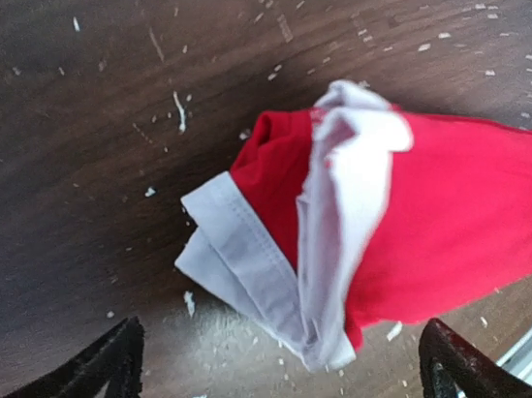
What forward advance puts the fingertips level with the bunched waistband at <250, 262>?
24 millimetres
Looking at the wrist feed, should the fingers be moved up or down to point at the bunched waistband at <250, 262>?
up
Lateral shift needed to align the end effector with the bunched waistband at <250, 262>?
11 millimetres left
